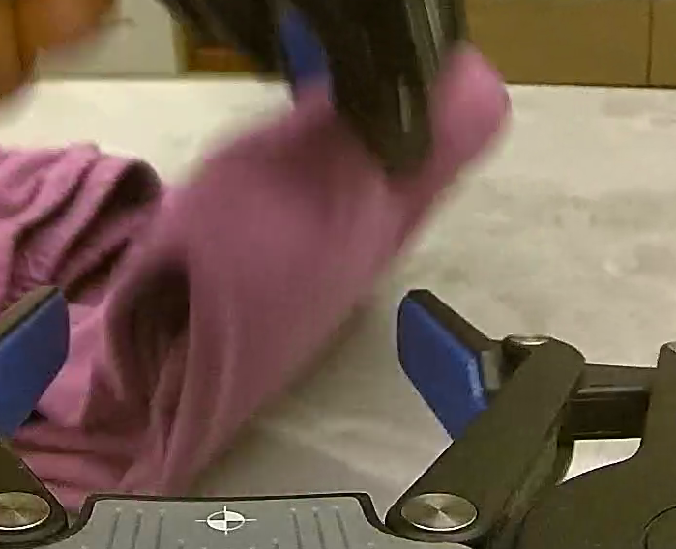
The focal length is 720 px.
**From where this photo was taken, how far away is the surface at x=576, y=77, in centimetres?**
Around 140.7 centimetres

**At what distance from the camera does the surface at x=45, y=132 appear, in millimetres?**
Around 514 millimetres

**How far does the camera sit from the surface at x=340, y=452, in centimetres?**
Around 24.4 centimetres

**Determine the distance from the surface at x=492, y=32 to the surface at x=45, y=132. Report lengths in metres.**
Around 1.113 metres

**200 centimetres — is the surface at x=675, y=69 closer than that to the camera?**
Yes

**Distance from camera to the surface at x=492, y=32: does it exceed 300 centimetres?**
No

